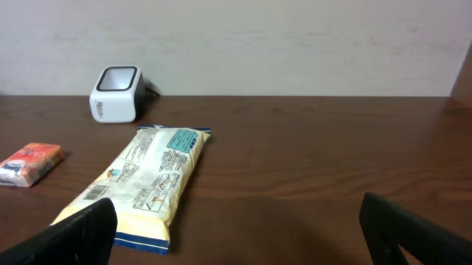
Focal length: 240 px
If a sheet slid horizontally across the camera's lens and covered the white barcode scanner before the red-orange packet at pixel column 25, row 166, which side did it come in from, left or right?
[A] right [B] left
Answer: A
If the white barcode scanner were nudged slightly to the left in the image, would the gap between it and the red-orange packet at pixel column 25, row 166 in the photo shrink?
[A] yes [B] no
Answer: A
